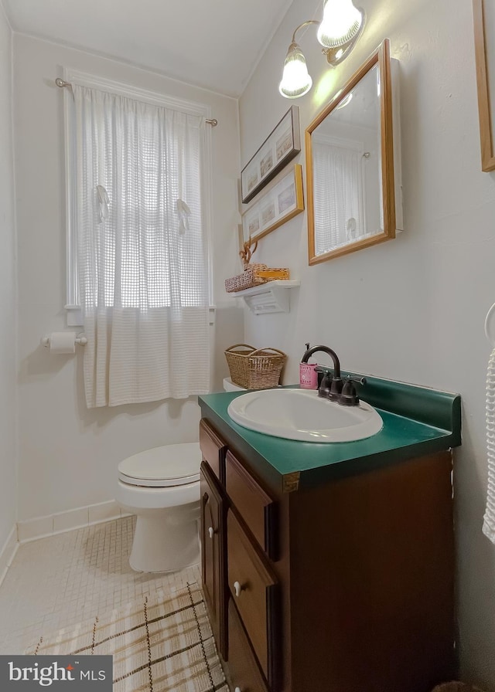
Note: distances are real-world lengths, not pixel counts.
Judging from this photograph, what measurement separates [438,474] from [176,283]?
157 cm

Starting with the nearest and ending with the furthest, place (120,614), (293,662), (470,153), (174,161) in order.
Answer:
(293,662) → (470,153) → (120,614) → (174,161)

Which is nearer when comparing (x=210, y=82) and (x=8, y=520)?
(x=8, y=520)

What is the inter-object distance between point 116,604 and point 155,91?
265 cm

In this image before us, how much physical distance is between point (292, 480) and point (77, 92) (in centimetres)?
219

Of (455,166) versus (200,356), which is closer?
(455,166)

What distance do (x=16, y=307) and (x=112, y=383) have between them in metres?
0.62

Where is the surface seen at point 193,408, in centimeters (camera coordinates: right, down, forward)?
(-35, 41, 198)

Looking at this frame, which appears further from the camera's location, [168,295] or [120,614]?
[168,295]

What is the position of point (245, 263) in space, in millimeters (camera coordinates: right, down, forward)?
(-12, -495, 1827)

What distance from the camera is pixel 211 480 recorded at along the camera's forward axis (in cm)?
95

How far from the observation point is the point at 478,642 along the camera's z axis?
71cm

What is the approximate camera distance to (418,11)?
80 centimetres

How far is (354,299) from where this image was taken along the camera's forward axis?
1.06m

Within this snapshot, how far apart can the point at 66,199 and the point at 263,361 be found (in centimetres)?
139

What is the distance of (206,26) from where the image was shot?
157 cm

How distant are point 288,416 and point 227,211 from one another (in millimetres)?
1556

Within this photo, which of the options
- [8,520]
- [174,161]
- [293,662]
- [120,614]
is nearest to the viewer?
[293,662]

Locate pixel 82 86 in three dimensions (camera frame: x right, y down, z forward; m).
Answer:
(-0.90, -1.41, 1.65)

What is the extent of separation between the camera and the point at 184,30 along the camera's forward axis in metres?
1.58

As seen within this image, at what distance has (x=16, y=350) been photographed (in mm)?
1591

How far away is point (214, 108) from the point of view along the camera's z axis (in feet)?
6.59

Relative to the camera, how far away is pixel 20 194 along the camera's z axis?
5.21ft
